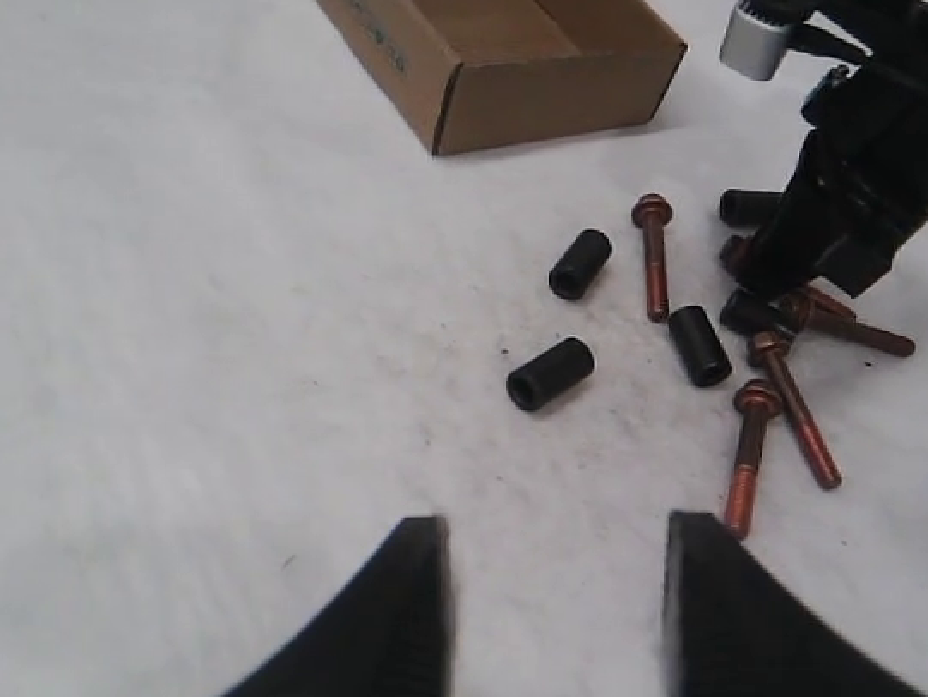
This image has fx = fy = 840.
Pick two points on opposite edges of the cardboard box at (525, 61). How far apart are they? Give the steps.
Real span ≈ 16.6 cm
Opposite edges: (362, 61), (678, 61)
Span in the image = 678 − 362 = 316 px
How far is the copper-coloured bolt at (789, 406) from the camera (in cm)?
37.2
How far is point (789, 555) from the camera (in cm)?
32.3
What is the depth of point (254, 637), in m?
0.243
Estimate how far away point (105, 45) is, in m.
0.389
